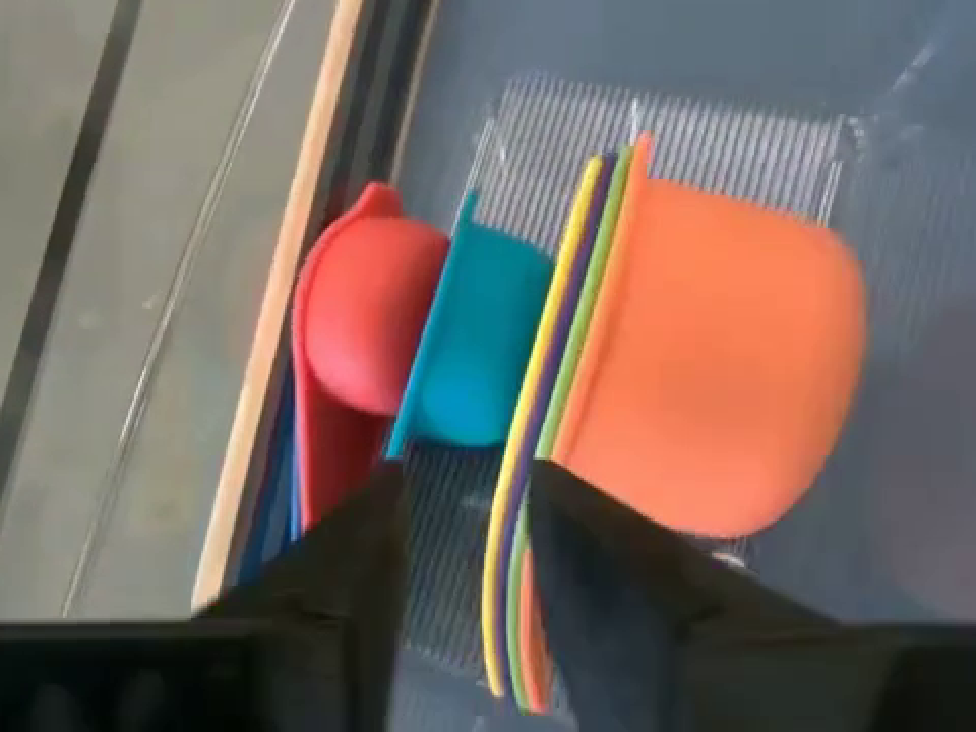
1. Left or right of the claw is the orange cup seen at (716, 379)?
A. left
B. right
B
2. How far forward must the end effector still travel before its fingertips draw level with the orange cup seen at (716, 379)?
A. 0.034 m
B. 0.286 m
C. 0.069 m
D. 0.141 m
A
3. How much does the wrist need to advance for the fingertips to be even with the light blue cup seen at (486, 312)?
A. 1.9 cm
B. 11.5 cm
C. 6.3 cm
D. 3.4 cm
C
